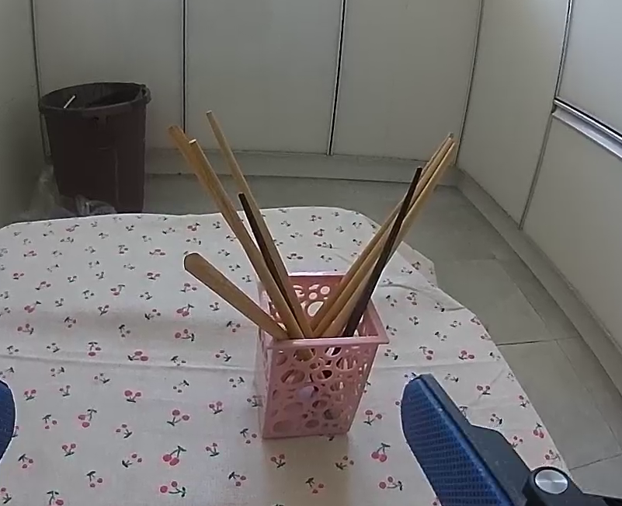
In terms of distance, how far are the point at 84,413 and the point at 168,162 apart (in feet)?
3.444

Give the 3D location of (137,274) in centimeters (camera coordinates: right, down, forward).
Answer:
(-17.9, 2.3, 47.4)

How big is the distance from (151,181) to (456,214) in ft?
2.846

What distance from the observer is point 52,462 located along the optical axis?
0.280 meters

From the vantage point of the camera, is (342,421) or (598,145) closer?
(342,421)

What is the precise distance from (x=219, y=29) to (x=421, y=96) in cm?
58.7

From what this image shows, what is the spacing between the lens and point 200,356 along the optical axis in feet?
1.316

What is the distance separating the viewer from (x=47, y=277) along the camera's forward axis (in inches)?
17.73

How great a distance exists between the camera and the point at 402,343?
1.476 feet

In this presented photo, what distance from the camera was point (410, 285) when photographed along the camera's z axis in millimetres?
522

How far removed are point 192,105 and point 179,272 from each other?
84.1 centimetres

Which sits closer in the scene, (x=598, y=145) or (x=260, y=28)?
(x=598, y=145)

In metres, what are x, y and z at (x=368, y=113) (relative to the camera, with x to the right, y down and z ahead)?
(0.170, -0.386, 1.300)

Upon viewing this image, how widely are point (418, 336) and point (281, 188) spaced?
929 millimetres

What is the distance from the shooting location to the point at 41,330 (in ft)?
1.274

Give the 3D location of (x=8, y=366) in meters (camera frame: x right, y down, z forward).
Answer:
(-0.255, 0.101, 0.345)

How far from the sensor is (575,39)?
836 mm

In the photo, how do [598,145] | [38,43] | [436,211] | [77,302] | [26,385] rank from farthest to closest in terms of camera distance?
[436,211]
[38,43]
[598,145]
[77,302]
[26,385]

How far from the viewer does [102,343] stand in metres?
0.393

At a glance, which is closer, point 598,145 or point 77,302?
point 77,302

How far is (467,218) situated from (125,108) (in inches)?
37.58

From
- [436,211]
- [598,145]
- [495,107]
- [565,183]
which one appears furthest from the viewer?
[436,211]

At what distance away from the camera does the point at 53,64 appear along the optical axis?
1.055 meters
